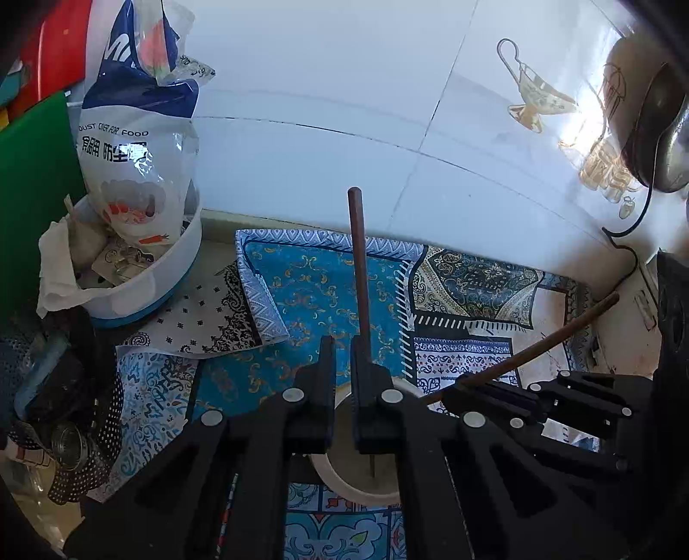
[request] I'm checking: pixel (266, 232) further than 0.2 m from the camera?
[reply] yes
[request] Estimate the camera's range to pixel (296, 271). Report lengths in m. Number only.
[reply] 0.334
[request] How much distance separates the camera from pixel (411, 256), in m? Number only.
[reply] 0.332
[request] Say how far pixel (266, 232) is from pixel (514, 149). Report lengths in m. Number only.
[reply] 0.302
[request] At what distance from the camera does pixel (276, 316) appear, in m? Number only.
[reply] 0.260
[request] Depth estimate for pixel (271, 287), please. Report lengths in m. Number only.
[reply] 0.311
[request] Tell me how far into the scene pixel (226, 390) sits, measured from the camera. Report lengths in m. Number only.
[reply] 0.224
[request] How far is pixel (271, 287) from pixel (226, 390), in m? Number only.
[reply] 0.135
